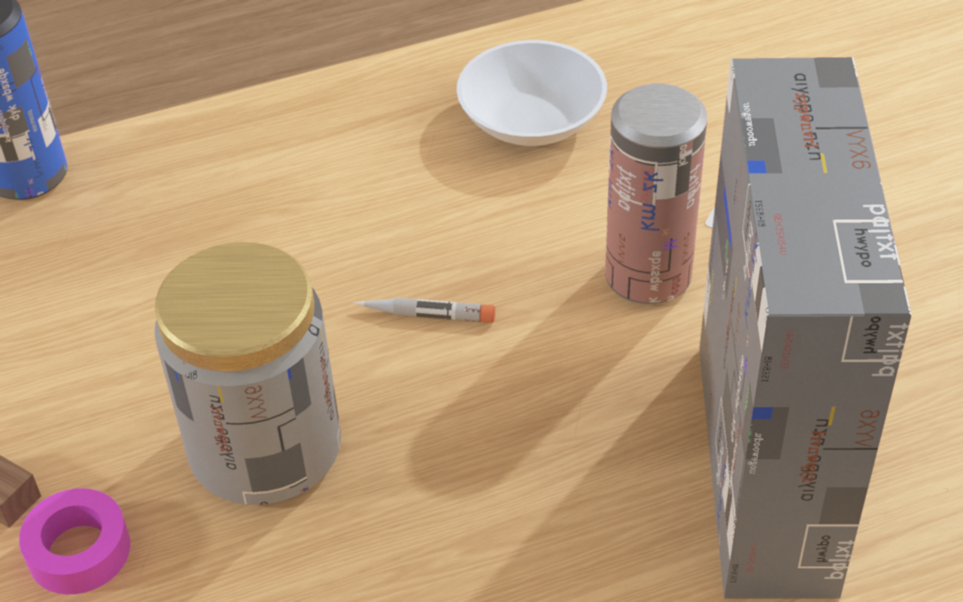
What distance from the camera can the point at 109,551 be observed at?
0.819 m

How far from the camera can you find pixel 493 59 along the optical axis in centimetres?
107.8

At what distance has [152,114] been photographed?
42.78 inches

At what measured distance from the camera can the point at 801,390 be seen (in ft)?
2.253

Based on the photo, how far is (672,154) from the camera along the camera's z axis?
2.817 ft

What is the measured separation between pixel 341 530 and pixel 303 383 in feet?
0.308

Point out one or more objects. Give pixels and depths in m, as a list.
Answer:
- jar (248, 372): 0.780 m

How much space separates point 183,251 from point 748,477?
42.2 centimetres

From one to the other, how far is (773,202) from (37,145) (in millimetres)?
515

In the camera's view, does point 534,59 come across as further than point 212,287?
Yes

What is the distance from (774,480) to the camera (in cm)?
73.5

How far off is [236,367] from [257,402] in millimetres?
26

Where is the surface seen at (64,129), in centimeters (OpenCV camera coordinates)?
(-65.7, -27.1, 248.5)

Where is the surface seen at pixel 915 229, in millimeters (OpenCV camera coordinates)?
(272, -45, 988)

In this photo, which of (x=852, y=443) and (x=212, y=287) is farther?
(x=212, y=287)

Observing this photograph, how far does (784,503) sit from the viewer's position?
74.8 cm

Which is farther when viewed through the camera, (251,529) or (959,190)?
(959,190)

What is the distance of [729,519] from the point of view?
2.576ft
